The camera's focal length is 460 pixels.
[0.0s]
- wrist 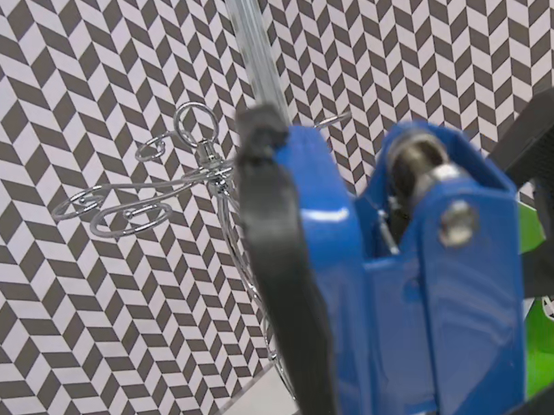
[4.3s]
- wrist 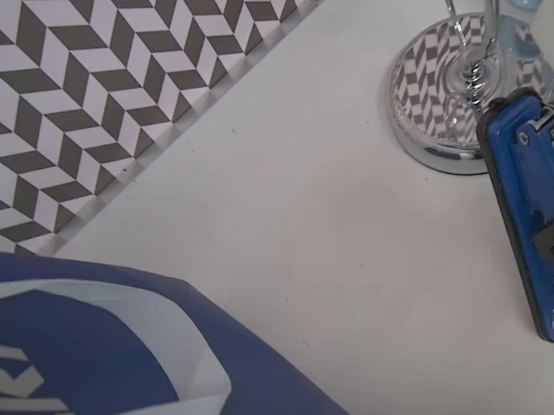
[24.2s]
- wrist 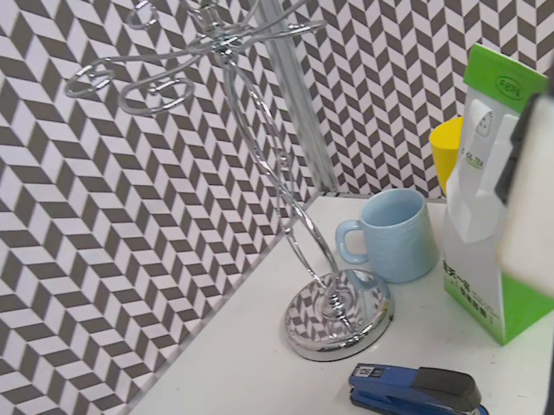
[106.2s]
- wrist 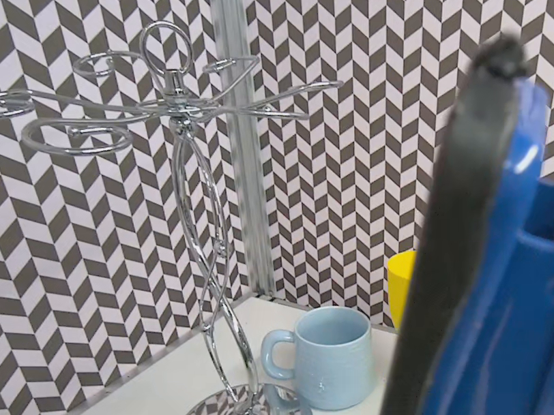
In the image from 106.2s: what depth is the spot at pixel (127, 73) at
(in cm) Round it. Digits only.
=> 64
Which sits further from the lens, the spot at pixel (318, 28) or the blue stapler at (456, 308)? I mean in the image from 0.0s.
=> spot at pixel (318, 28)
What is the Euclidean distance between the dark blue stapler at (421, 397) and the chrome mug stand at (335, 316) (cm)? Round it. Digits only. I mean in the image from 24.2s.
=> 19
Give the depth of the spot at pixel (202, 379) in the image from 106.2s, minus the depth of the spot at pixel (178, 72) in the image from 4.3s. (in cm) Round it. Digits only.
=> 11
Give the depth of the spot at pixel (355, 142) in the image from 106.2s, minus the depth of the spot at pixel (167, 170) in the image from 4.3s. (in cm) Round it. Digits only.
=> 20
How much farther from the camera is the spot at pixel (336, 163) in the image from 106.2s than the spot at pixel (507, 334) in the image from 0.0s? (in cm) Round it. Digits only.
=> 64
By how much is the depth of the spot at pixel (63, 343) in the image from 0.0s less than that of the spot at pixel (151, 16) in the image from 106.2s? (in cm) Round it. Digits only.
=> 9
